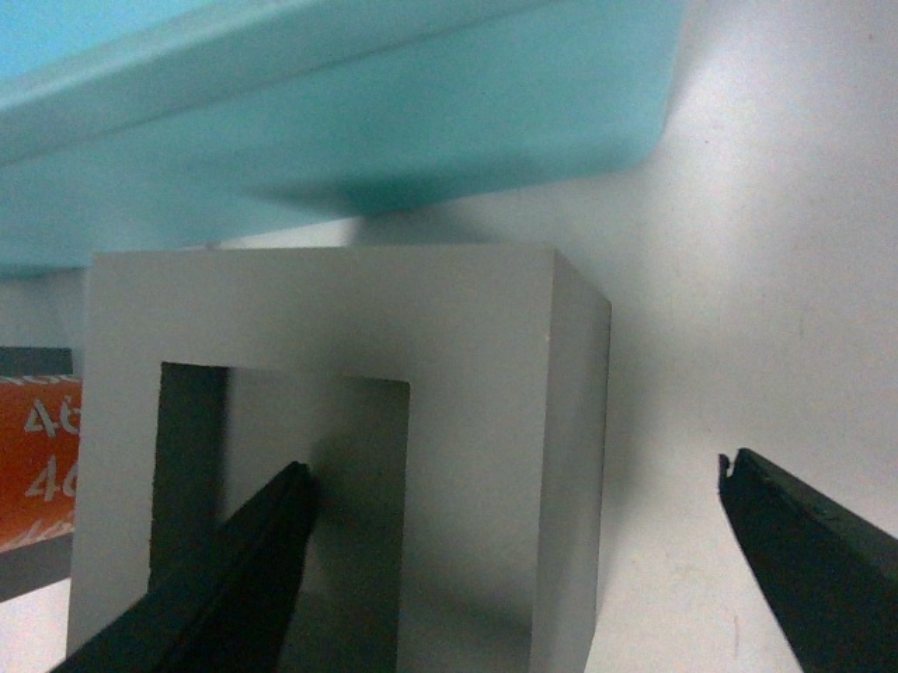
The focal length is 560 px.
Q1. Looking at the image, how far left or right of the fingertips is the orange cylinder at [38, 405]?
A. left 0.12 meters B. right 0.12 meters
A1. A

Q2. How far must the end effector move forward until its tips are level with the orange cylinder?
A. 0.01 meters B. 0.05 meters C. 0.02 meters D. 0.10 meters
A2. B

